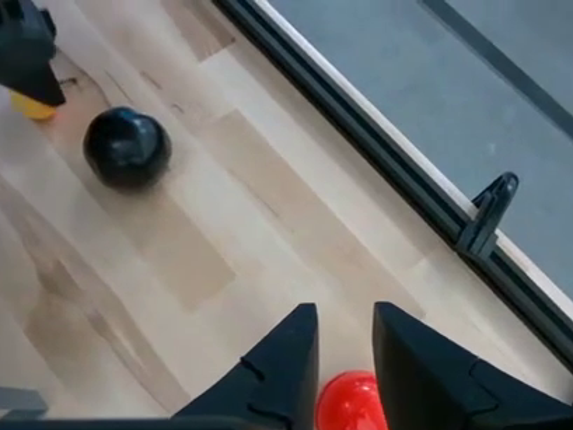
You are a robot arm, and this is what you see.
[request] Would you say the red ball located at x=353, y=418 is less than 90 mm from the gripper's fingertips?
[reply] No.
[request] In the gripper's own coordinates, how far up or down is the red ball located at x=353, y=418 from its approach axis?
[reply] Down by 133 mm.
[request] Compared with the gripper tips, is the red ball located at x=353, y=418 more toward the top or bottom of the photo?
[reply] Bottom.
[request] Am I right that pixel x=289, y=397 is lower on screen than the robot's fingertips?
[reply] Yes.
